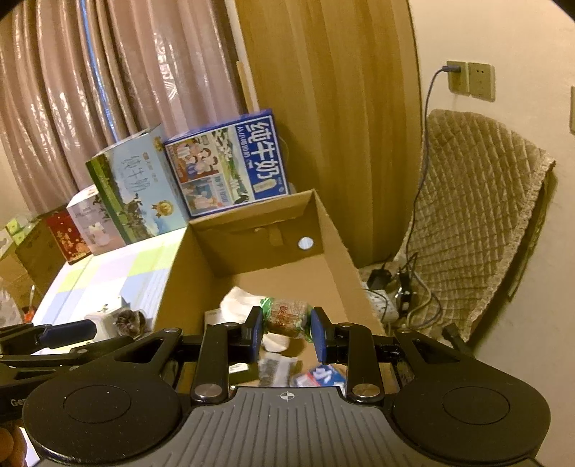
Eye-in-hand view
Operator: How far into the scene is the spot at pixel column 111, row 75, counting from the camera (inches)? Number only.
Robot: 41.2
Operator: nearer the camera? the spot at pixel column 143, row 59 or the spot at pixel column 355, row 27
Robot: spot at pixel column 355, row 27
Operator: Could you estimate how far the spot at pixel column 370, row 223 is from the camera (inches)? Number only.
Robot: 36.0
Operator: Estimate the camera's range to the spot at pixel column 390, row 346. (Unit: inches) Number only.
Robot: 3.4
Operator: Find the distance between the spot at pixel column 390, row 346 and the spot at pixel column 129, row 71. (Unit: inches) Number only.
Robot: 66.7
Operator: whats closer to the camera the spot at pixel column 129, row 71 or the spot at pixel column 353, row 50
Robot: spot at pixel column 353, row 50
